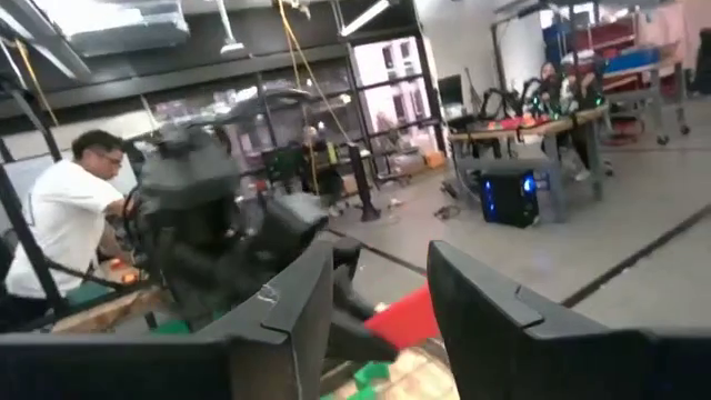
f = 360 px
red bar (x, y) = (406, 318)
